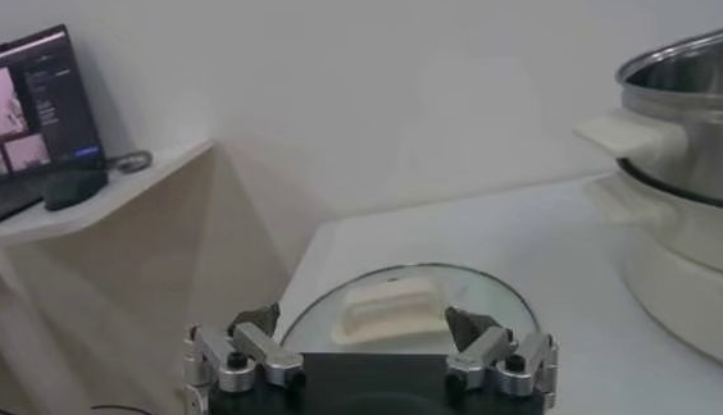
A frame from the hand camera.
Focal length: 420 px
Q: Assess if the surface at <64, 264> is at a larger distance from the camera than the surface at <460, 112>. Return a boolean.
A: true
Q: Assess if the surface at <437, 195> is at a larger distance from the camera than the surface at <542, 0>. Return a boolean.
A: true
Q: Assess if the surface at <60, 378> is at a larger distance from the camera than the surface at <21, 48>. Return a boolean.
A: true
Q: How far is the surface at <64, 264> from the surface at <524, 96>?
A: 105.6 centimetres
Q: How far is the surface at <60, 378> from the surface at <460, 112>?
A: 109.9 centimetres
